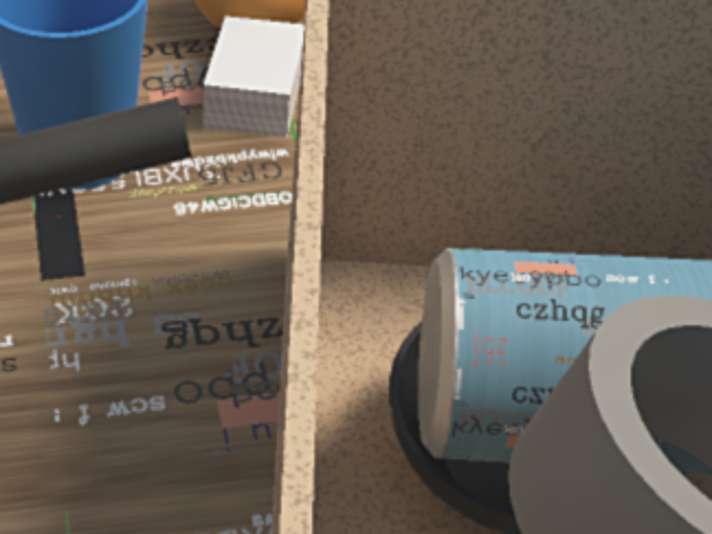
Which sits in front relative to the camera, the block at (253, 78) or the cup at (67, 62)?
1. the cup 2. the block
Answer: 1.
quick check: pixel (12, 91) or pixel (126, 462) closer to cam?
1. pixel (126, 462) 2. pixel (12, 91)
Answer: 1.
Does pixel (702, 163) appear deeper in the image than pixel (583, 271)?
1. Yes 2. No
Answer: 1.
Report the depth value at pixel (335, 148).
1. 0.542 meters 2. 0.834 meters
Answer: 1.
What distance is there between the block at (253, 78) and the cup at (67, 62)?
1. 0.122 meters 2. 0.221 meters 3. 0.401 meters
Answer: 1.
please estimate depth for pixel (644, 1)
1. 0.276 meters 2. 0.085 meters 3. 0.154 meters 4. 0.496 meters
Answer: 4.
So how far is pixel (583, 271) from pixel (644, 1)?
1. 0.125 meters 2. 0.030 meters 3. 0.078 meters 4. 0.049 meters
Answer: 1.
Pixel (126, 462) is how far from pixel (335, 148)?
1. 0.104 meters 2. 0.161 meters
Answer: 2.
